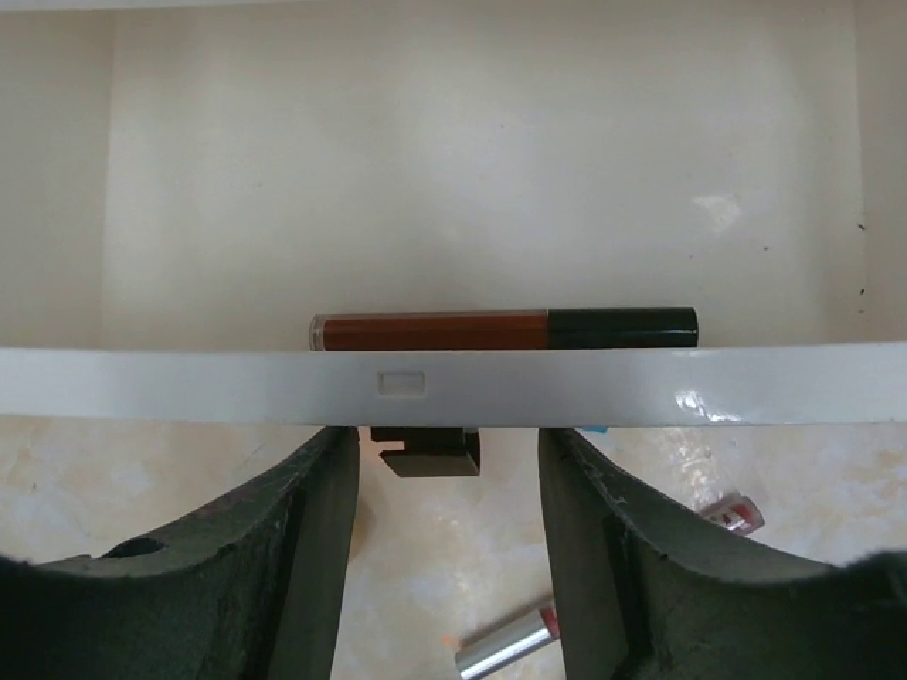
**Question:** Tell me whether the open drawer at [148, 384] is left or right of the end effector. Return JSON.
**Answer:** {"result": "left"}

